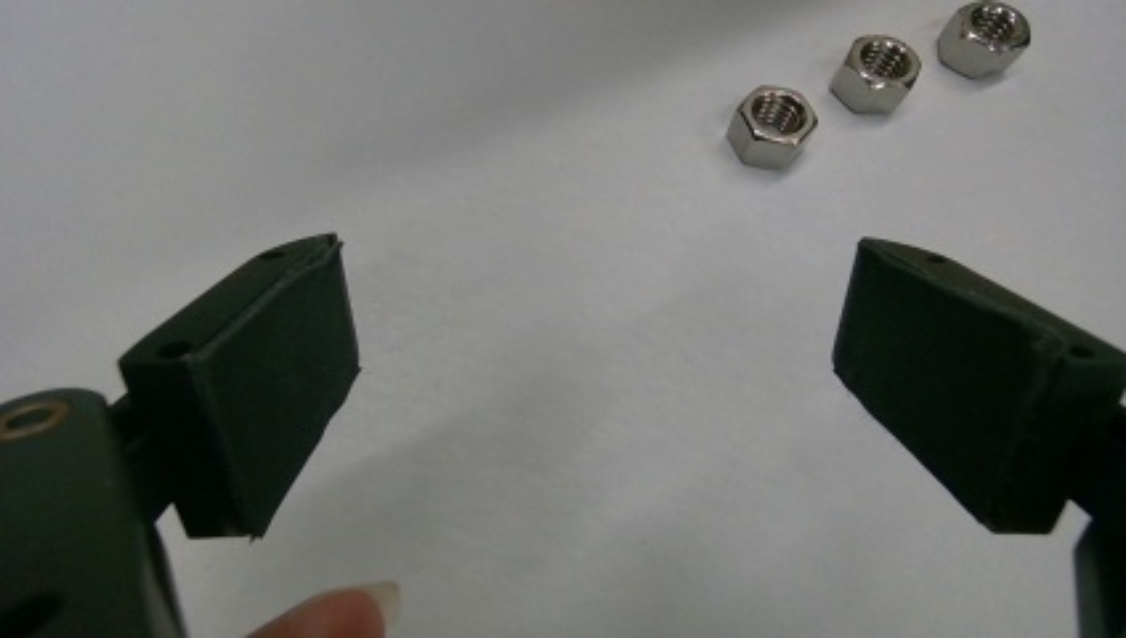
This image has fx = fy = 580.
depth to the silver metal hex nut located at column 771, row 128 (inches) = 6.7
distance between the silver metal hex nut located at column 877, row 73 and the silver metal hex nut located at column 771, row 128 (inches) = 1.6
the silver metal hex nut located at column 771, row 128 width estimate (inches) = 0.8
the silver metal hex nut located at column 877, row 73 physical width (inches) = 0.8
